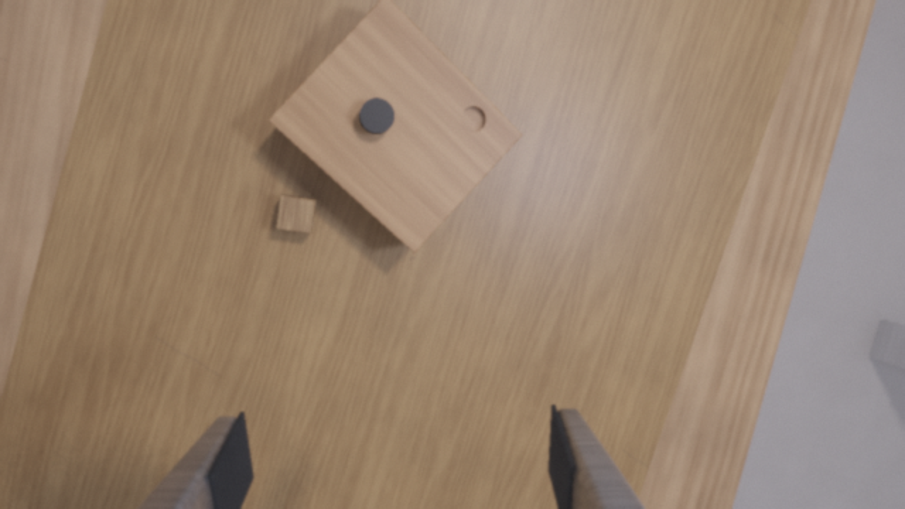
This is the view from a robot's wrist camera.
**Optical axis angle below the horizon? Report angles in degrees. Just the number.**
77

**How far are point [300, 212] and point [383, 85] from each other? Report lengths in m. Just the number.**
0.083

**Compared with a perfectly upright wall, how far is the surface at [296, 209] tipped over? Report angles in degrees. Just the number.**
90

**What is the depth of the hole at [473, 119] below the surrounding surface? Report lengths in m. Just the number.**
0.004

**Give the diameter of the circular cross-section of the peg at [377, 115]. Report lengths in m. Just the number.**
0.017

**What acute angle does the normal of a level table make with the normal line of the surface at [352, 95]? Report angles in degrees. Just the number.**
0

